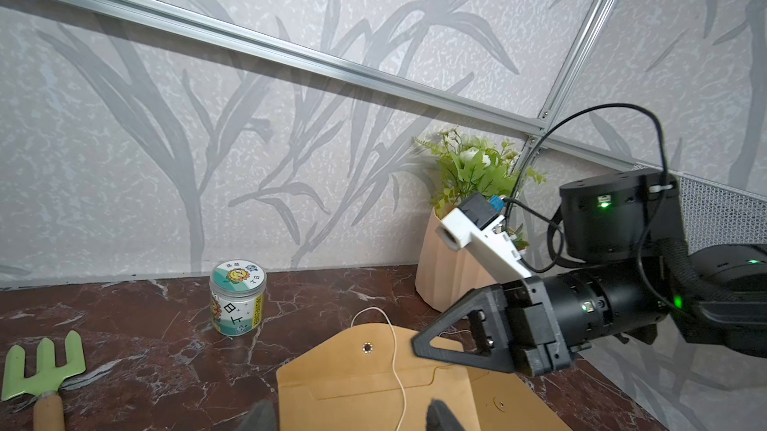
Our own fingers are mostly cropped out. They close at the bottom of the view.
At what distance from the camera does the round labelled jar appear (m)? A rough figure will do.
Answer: 0.46
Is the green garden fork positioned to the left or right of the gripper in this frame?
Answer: left
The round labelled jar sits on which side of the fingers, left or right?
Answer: left
